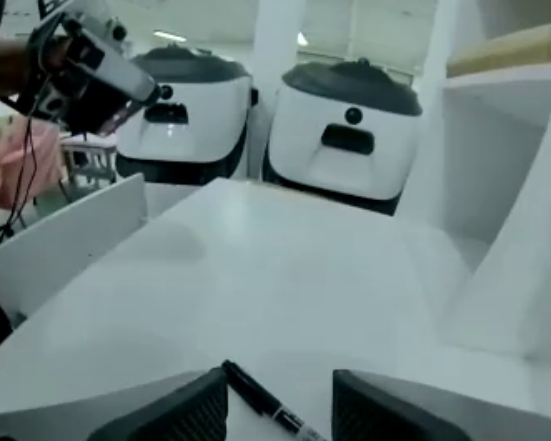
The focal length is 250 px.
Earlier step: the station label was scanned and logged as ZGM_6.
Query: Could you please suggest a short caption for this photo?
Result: Gripper above a black pen
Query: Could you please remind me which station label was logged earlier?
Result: ZGM_6
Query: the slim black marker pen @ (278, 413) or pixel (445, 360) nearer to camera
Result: slim black marker pen @ (278, 413)
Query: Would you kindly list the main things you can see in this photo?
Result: A black pen on a white surface, two dark gripper fingers, two white machines with dark tops, a handheld device at the upper left and white shelving on the right.
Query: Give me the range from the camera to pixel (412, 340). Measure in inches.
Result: 8.0
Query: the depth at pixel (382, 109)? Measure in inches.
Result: 28.4
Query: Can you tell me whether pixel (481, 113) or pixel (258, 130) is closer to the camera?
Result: pixel (481, 113)
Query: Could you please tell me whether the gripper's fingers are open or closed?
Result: Open
